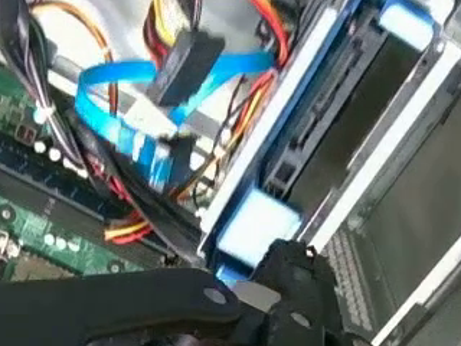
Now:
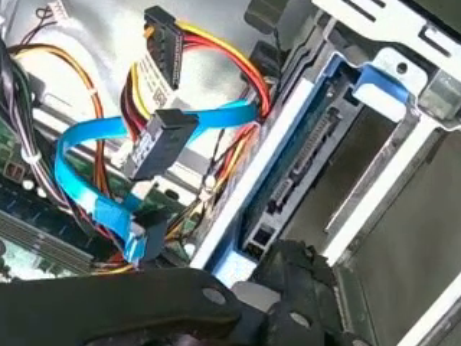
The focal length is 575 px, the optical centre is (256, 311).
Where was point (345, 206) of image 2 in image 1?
[366, 143]
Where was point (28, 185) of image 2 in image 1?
[39, 147]
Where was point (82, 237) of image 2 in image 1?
[94, 199]
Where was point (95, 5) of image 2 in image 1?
out of view
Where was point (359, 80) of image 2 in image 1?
[384, 7]
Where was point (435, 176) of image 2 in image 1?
[450, 135]
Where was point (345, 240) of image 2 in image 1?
[366, 178]
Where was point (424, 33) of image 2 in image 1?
out of view
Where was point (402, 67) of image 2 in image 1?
out of view
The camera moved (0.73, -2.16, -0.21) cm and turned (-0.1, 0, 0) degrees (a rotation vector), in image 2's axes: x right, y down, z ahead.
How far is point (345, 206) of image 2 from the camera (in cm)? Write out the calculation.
Match in image 1: (366, 143)
Lens distortion: small
With the camera's turn undone = (366, 143) rotated by (0.1, 0, 0) degrees = (366, 142)
Disparity in y = 142 − 206 = -64 px
Pixels from centre = 142 − 311 = -169 px
Depth = (focal length × move down − pixels from centre × move ahead) / disparity = (575 × (-2.16) − (-169) × (-0.21)) / (-64) = (-1242 − 35.49) / (-64) = -1277.49 / (-64) = 20.0 cm
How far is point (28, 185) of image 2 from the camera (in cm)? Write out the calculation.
Match in image 1: (39, 147)
Lens distortion: small
With the camera's turn undone = (39, 147) rotated by (0.1, 0, 0) degrees = (39, 146)
Disparity in y = 146 − 185 = -39 px
Pixels from centre = 146 − 311 = -165 px
Depth = (focal length × move down − pixels from centre × move ahead) / disparity = (575 × (-2.16) − (-165) × (-0.21)) / (-39) = (-1242 − 34.65) / (-39) = -1276.65 / (-39) = 32.7 cm
